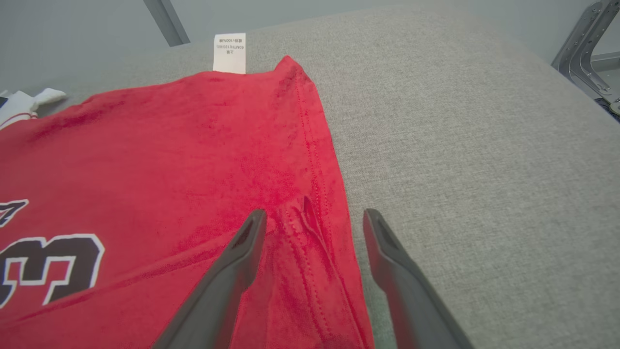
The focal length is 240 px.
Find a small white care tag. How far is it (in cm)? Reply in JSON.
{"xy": [229, 42], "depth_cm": 18.5}
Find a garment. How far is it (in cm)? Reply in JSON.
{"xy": [138, 173], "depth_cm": 16.0}
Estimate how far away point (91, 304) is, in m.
0.115
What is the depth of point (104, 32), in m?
0.521
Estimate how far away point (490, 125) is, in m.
0.159
